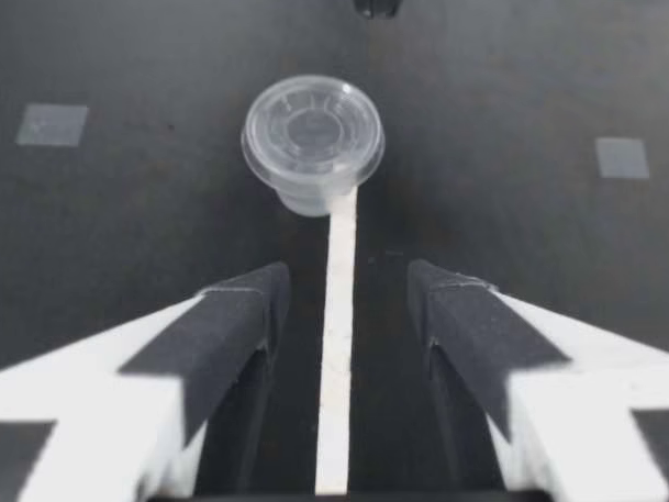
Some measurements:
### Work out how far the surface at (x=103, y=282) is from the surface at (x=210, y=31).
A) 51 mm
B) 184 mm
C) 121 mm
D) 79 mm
C

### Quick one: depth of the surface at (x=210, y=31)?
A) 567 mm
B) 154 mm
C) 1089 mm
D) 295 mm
D

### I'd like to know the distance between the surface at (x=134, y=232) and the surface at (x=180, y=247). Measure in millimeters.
18 mm

